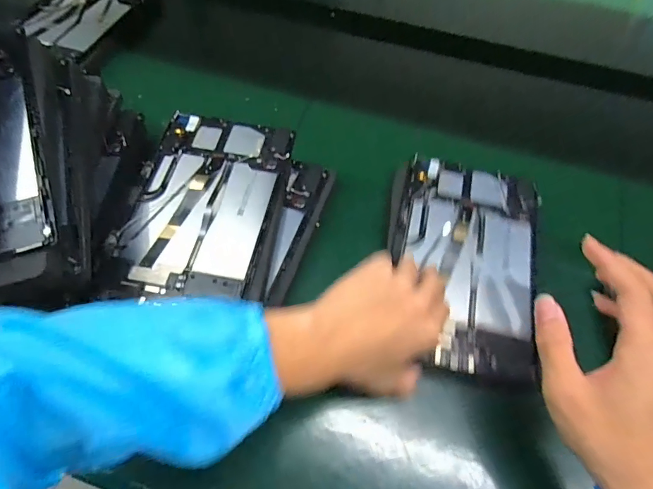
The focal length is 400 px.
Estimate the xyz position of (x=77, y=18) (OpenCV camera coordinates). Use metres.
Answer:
(-0.388, -0.353, 0.623)

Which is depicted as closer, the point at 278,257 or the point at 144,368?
the point at 144,368

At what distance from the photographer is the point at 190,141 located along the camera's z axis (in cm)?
46.1

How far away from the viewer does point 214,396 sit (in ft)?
0.769

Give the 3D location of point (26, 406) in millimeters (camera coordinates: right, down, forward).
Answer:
(-148, 80, 197)

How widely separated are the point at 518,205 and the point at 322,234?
22.6cm

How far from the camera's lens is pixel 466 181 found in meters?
0.473

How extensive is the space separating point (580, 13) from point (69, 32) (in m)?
1.142

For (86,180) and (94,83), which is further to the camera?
(94,83)

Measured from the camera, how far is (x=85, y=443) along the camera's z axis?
211mm

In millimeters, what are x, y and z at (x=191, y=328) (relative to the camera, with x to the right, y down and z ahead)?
(-81, 51, 240)

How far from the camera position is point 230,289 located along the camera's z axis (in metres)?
0.372

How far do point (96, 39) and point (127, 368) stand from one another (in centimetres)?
58.9

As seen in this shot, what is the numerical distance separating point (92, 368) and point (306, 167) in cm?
32.4

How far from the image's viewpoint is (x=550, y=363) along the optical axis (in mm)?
288

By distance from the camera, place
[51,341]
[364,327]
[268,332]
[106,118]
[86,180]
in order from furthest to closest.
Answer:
1. [106,118]
2. [86,180]
3. [364,327]
4. [268,332]
5. [51,341]

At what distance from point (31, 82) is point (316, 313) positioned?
31.4 centimetres

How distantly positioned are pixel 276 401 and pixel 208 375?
2.12 inches

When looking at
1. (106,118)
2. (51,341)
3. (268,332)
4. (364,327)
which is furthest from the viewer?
(106,118)

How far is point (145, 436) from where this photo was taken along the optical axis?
0.225 metres

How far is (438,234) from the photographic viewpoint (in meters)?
0.439

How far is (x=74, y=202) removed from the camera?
1.120ft

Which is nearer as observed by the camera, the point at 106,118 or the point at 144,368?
the point at 144,368
